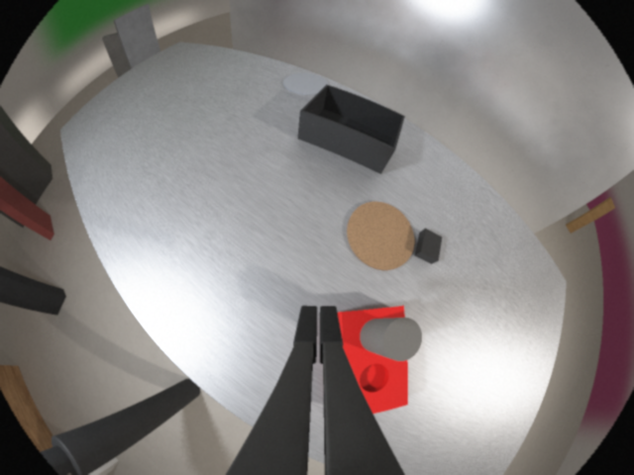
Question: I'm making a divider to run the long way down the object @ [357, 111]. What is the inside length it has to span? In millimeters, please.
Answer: 124 mm

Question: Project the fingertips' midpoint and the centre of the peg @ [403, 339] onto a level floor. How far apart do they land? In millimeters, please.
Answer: 68 mm

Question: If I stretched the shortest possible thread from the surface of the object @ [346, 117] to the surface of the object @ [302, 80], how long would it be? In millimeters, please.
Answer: 49 mm

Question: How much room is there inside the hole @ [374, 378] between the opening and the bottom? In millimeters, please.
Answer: 8 mm

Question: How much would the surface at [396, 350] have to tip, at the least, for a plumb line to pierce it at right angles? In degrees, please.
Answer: 0°

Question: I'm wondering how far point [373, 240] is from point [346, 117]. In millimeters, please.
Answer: 218 mm

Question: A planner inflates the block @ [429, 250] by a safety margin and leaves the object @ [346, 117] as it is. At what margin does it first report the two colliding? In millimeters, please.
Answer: 96 mm

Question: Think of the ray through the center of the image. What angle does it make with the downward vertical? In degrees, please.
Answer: 22°

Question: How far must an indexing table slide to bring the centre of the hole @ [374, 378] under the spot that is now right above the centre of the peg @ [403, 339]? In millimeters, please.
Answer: 42 mm

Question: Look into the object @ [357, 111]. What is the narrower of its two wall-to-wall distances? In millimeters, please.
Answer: 85 mm

